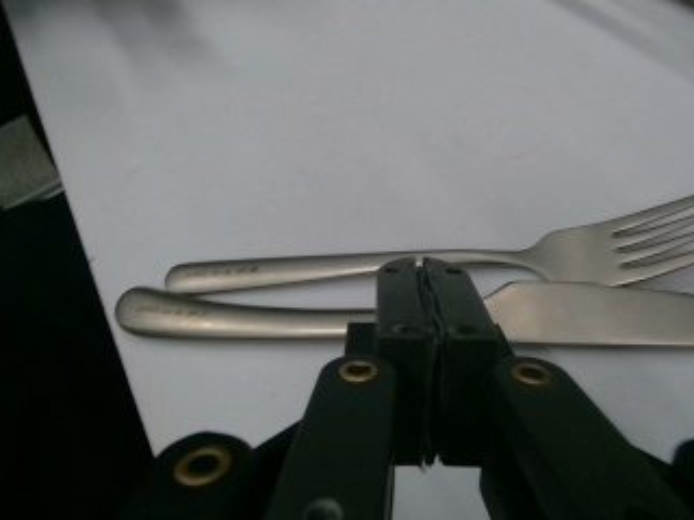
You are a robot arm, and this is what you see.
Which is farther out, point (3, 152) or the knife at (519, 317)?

point (3, 152)

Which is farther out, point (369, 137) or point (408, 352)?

point (369, 137)

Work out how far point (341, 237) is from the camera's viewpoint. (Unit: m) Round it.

0.17

